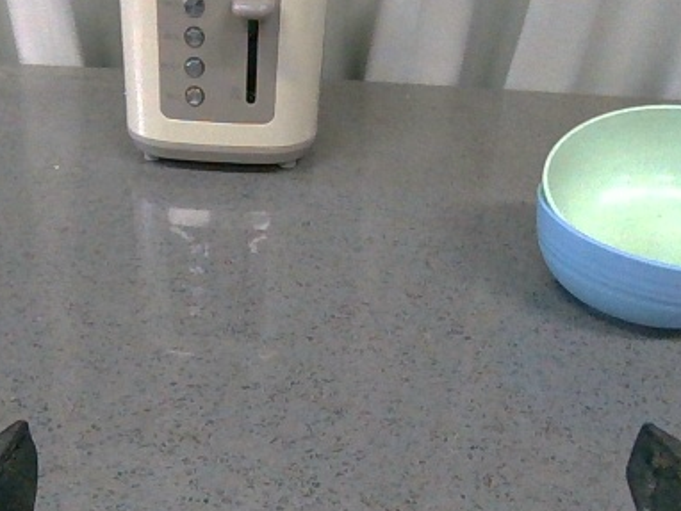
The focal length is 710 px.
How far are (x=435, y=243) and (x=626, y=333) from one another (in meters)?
0.132

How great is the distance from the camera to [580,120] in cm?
75.9

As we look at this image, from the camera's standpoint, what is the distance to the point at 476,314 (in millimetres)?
405

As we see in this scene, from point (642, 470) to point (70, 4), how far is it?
0.797 meters

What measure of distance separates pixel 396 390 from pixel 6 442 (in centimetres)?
26.4

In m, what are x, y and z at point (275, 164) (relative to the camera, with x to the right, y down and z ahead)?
(-0.051, -0.069, 0.547)

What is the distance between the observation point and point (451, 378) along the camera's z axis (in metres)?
0.351

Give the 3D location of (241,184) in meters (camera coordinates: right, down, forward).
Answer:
(-0.076, -0.054, 0.540)

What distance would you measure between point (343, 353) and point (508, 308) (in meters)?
0.110

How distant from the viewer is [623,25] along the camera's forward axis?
80.6cm

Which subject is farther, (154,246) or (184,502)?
(154,246)

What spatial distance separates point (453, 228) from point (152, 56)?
9.51 inches

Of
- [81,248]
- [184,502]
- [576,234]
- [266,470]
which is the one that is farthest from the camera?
[81,248]

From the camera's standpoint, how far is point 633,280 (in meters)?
0.365

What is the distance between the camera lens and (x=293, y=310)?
0.391m

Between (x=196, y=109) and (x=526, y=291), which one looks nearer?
(x=526, y=291)

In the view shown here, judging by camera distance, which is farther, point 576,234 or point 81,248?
point 81,248

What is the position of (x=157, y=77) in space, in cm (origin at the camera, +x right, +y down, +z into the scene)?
(-13.0, -12.6, 50.1)

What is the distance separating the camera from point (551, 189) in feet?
1.390

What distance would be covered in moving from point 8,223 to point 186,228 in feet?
0.389

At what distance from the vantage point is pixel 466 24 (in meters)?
0.786

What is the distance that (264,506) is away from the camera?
26.5 centimetres

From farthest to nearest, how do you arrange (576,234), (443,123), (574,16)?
(574,16), (443,123), (576,234)
